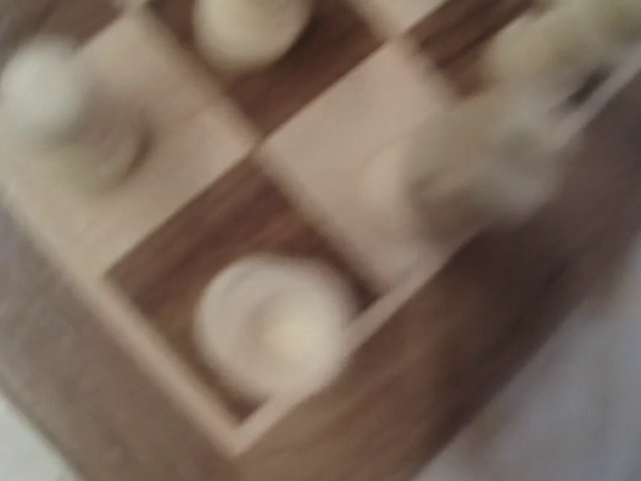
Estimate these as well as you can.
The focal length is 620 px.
Checking: how far is the point at (335, 102) from the point at (569, 323), in millimetres? Leave out the unit. 67
In three-dimensional space, how far apart are the point at (368, 166) and the point at (244, 172), in millimetres? Leave out the unit. 23
Determine the distance from the point at (328, 118) to the point at (509, 4). Report lengths in millimetres. Leave out the unit. 45
Looking at this photo, what's the depth of the point at (509, 4), in millimetres? Leave out the unit. 119
Let me know whether the point at (368, 166) is farther from the camera than 73 mm. Yes.
Depth to the point at (95, 206), please. Report lengths in millimetres. Leave out the unit. 108
Tell me how far into the scene the point at (244, 172) sits, measured from the camera. Report lengths in millimetres. Leave out the unit. 113
